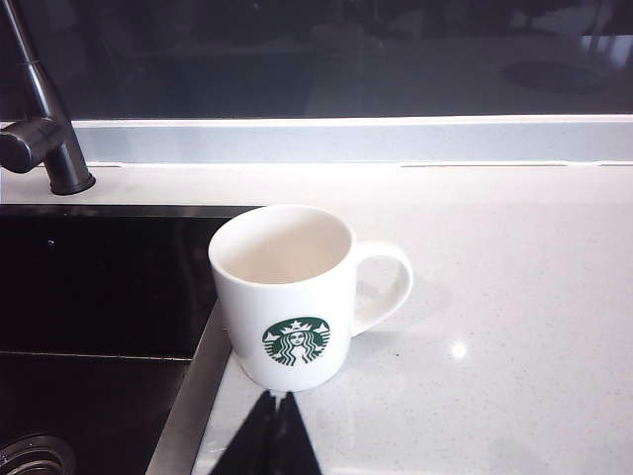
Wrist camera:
### The surface at [152, 78] — depth? Reply in plain English.
I'd say 20.9 in.

### Where along the depth axis is the surface at [418, 337], counting from the camera? Reply in plain English.
Around 12.4 in.

### Camera-to-surface at [390, 132] range? Reply in plain English.
The surface at [390, 132] sits about 20.6 in away.

### How far apart are the surface at [100, 108] and the surface at [527, 458] in real space, point to point? Reply in plain English.
Just about 22.2 in.

### Out of the surface at [100, 108] and the surface at [351, 297], which one is the farther away? Reply in plain English.
The surface at [100, 108] lies farther out.

### What distance separates the surface at [527, 458] from the camera? Reply in plain English.
Looks like 9.5 in.

### What's the range from the camera to the surface at [502, 206]? Reply in plain English.
It's roughly 18.0 in from the lens.

